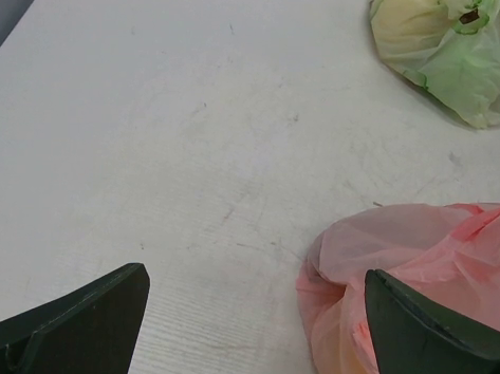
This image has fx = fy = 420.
**Question:** How far to go forward till I'm level with the bag at <468, 34>? In inches, please. No need to be exact. Say it as you would aloud.
**Answer:** Fourteen inches

**Question:** Whether the bag at <468, 34> is to the gripper's right. Write 1 for yes and 0 for no.
**Answer:** 1

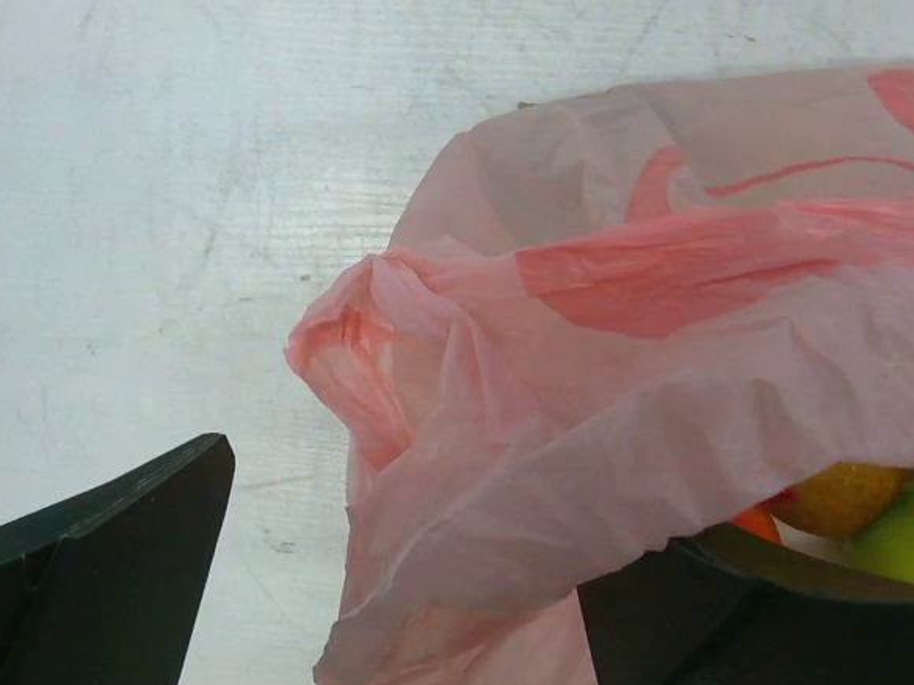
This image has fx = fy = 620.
**Question:** How far to go forward till I'm level with the pink plastic bag at <605, 273>? In inches, please. No need to be exact. Say it as you would aloud.
**Answer:** Four inches

**Question:** Whether the green apple at <880, 549> is to the gripper's right. Write 1 for yes and 0 for no.
**Answer:** 1

